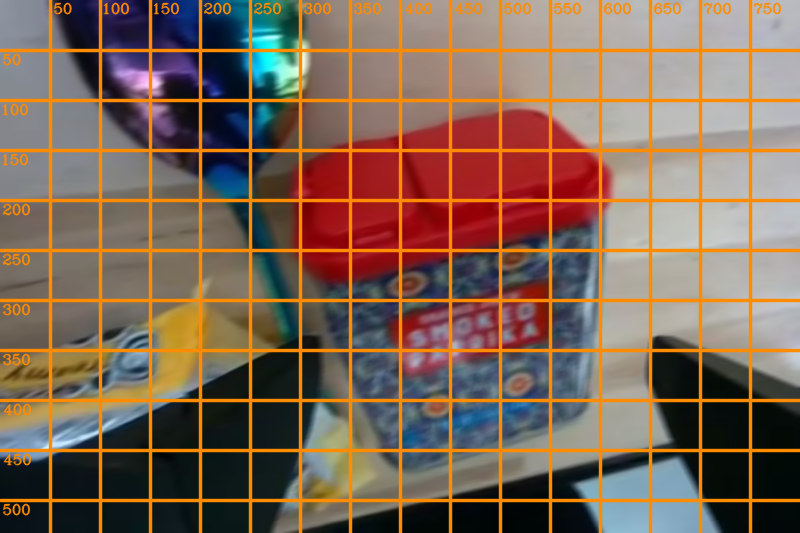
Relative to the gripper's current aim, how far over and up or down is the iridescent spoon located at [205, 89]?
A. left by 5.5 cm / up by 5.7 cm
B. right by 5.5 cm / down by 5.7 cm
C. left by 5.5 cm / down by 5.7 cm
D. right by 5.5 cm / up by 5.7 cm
A

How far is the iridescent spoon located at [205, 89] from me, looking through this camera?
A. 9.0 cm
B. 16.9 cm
A

